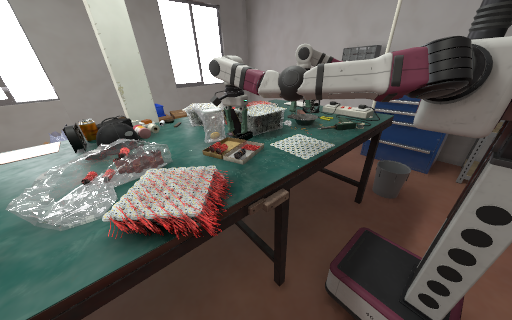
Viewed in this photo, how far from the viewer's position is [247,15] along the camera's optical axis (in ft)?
12.003

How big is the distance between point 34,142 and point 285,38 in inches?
158.68

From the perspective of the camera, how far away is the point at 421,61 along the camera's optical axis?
346mm

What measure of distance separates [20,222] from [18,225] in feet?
0.040

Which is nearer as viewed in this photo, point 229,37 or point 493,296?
point 493,296

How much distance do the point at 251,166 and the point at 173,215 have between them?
34.4cm

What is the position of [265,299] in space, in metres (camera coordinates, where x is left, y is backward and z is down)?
(-0.050, -0.947, 0.731)

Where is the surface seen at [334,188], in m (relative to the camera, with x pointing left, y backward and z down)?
(-0.763, -1.758, 0.277)

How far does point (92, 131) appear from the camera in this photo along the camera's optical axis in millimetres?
952

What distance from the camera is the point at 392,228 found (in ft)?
4.311

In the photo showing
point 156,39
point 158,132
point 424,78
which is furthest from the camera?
point 156,39

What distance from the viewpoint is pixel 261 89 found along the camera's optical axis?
1.568 feet

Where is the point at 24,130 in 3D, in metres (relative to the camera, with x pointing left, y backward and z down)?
(2.974, -2.322, -0.379)

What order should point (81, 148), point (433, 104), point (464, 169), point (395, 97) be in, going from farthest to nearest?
point (464, 169), point (81, 148), point (433, 104), point (395, 97)

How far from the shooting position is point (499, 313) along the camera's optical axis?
857 mm

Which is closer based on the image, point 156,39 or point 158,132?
point 158,132

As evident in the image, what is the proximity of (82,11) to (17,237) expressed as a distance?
325.3 cm

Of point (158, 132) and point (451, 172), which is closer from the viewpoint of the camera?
point (158, 132)

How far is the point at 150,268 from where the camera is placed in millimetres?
393

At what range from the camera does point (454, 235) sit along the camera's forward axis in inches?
20.47

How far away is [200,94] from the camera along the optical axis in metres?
3.616

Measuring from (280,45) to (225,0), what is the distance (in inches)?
52.29

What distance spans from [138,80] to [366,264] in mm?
1720
